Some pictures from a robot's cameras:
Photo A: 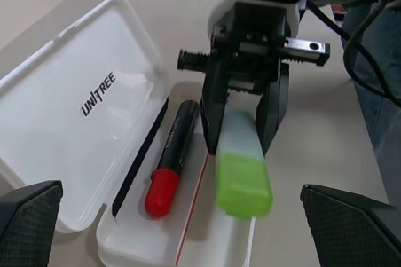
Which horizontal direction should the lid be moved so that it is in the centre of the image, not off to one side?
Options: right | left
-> right
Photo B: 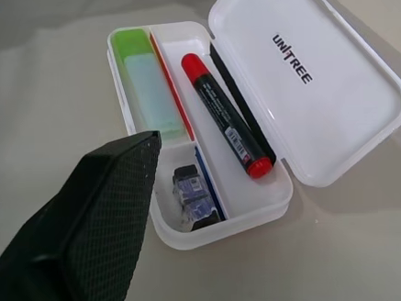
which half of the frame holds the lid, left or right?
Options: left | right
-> right
